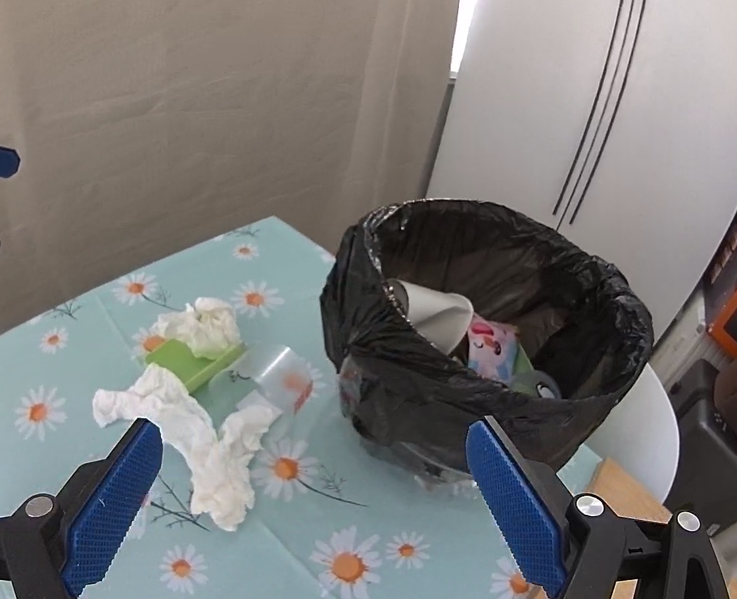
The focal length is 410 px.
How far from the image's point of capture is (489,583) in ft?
0.911

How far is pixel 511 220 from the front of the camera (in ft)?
1.251

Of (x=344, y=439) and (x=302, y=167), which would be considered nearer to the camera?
(x=344, y=439)

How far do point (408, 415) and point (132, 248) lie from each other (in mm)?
660

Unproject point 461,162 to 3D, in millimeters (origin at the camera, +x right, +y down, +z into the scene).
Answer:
(334, -475, 1340)

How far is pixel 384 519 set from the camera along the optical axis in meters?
0.312

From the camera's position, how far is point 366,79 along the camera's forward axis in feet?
2.967

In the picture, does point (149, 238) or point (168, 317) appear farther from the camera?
point (149, 238)

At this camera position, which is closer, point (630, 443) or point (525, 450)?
point (525, 450)

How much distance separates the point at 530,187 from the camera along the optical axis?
121.0 centimetres

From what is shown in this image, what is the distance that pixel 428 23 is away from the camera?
943mm

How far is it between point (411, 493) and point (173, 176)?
655 mm

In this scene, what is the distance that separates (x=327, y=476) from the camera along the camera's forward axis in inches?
13.09

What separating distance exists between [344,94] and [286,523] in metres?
0.896

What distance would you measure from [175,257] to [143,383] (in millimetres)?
239

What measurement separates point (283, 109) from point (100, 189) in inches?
16.03

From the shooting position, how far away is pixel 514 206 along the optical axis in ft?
4.189

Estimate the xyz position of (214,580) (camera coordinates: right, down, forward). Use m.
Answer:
(-0.110, 0.217, 0.239)

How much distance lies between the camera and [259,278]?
51.4 centimetres

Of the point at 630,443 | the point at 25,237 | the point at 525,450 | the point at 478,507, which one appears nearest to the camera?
the point at 525,450

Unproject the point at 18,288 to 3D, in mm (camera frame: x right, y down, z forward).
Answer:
(-592, -25, 500)

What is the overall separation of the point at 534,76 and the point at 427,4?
1.271ft

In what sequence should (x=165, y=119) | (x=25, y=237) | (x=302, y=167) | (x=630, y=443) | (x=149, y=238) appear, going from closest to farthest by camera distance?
(x=630, y=443) < (x=25, y=237) < (x=165, y=119) < (x=149, y=238) < (x=302, y=167)
